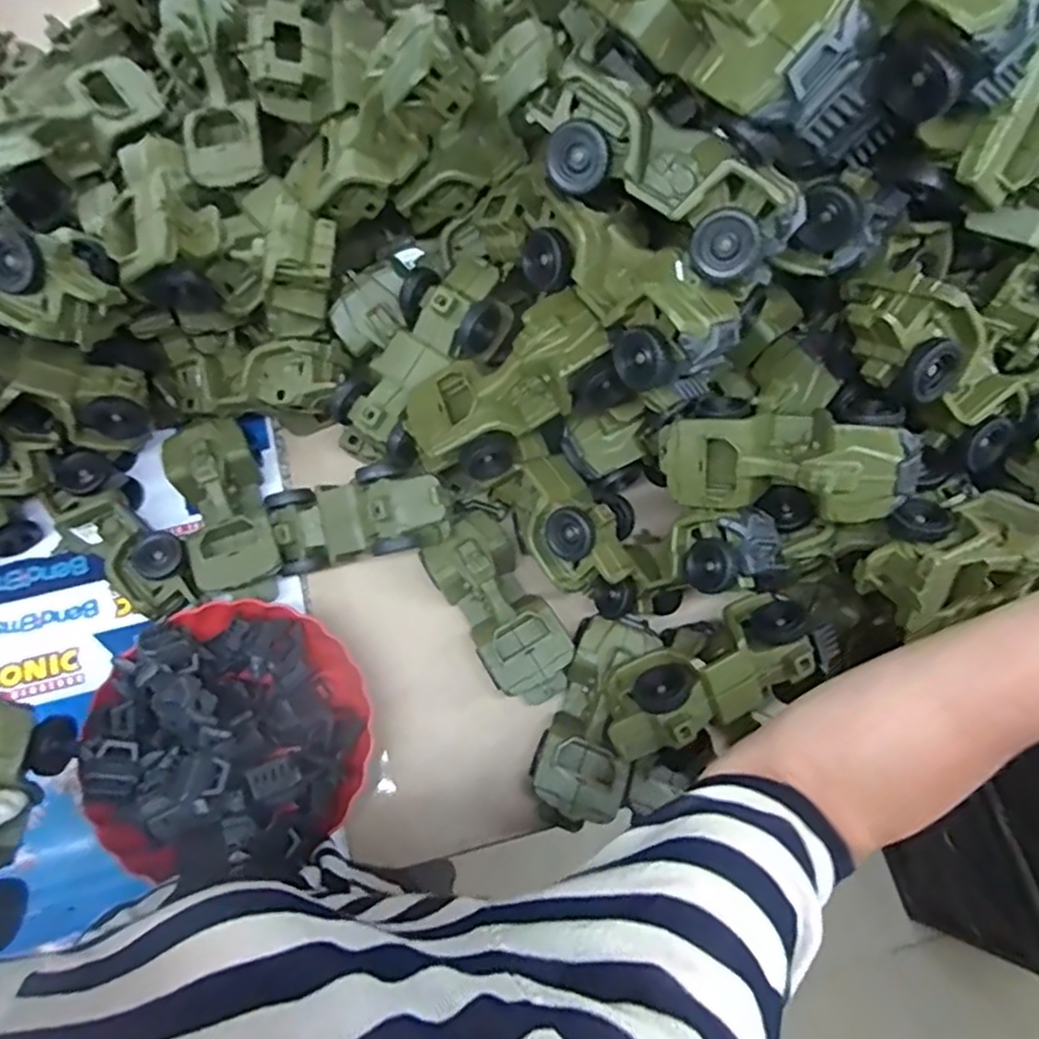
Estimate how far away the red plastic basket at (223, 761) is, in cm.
59.8
